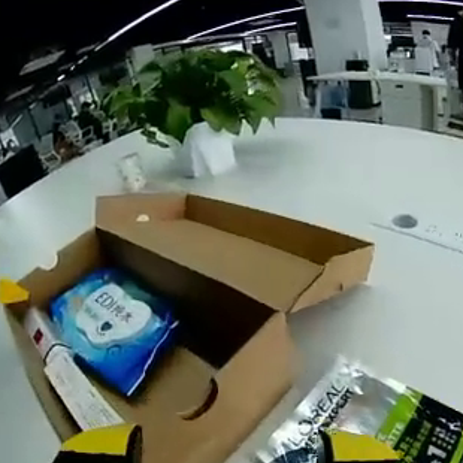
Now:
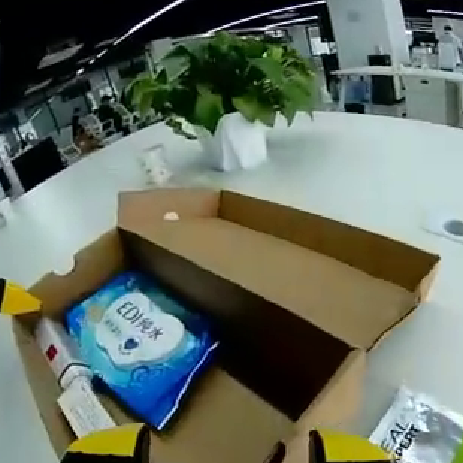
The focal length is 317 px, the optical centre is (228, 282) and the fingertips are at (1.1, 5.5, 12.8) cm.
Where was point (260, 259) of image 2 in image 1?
[217, 251]
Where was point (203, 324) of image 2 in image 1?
[166, 307]
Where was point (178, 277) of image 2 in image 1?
[146, 268]
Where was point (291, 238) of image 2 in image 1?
[247, 234]
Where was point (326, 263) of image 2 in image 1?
[274, 254]
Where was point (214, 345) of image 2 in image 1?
[175, 324]
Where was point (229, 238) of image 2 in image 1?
[191, 234]
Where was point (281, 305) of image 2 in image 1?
[226, 283]
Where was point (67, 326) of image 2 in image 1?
[52, 314]
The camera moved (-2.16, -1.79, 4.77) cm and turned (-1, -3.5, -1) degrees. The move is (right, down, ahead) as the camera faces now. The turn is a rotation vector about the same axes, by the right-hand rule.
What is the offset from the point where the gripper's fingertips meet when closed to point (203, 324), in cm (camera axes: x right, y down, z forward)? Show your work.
In image 1: (166, 307)
Lens distortion: small
Without the rotation = (166, 307) rotated by (1, 3.5, 1) degrees = (186, 300)
Parallax in y = 300 - 324 = -24 px
Pixels from centre = 300 - 282 = 18 px
Depth = (focal length · move down - pixels from centre · move ahead) / parallax = (317 · (-1.79) - 18 · 4.77) / (-24) = (-567.43 - 85.86) / (-24) = -653.29 / (-24) = 27.2 cm
Right of the camera = (x - centre x) · depth / focal length = (203 - 228) · 27.2 / 317 = -2.1 cm
Down from the camera = (y - centre y) · depth / focal length = (324 - 282) · 27.2 / 317 = 3.6 cm
From the fingertips = (right, down, depth) - fingertips = (-2.1, 3.6, 27.2) - (1.1, 5.5, 12.8) = (-3.2, -1.9, 14.4) cm
Is that point where the fingertips would close? no
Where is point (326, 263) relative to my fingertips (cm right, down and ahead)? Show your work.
In image 1: (274, 254)
Lens distortion: too large to triangulate
Depth ≈ 30.4 cm
Right of the camera ≈ 9.7 cm
Down from the camera ≈ -1.8 cm
From the fingertips = (right, down, depth) - fingertips = (9.7, -1.8, 30.4) - (1.1, 5.5, 12.8) = (8.6, -7.3, 17.6) cm
Is that point where the fingertips would close? no
